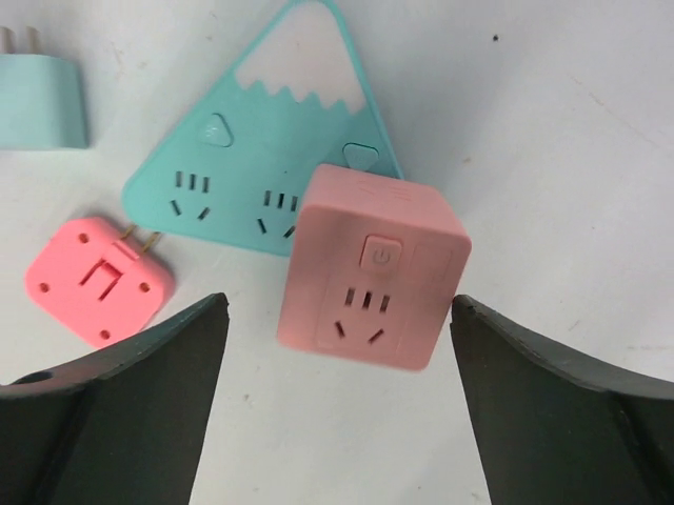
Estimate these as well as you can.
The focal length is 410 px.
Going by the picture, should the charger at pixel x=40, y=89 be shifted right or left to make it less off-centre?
Right
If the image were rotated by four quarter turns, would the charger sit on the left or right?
Left
